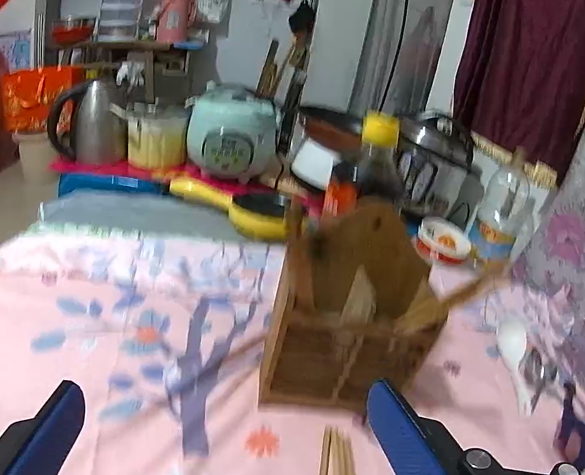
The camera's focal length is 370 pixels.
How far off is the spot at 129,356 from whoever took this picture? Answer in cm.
It's roughly 32.6cm from the lens.
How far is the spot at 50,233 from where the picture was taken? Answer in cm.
Around 48.8cm.
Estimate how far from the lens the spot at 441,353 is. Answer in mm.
The camera is 456mm from the spot at 441,353.
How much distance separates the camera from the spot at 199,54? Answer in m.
The spot at 199,54 sits about 2.053m away.
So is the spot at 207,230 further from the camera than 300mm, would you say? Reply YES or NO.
YES
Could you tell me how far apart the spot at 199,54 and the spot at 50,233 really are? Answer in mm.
My estimate is 1951mm.
